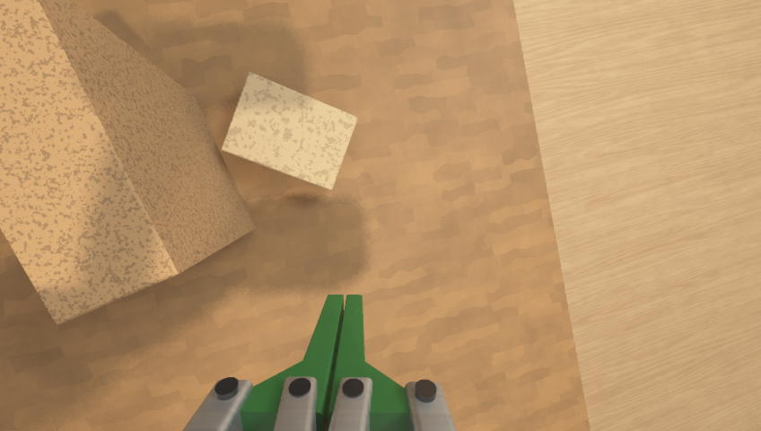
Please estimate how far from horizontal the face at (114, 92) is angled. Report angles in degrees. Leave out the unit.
90
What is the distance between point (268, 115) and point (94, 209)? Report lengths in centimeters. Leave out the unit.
15.0
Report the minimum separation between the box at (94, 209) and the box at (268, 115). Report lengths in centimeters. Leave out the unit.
0.7
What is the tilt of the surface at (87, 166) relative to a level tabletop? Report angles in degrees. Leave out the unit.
0
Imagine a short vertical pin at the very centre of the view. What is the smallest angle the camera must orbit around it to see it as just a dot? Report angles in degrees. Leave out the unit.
11
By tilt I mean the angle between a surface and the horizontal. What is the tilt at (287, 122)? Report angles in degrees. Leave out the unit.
0
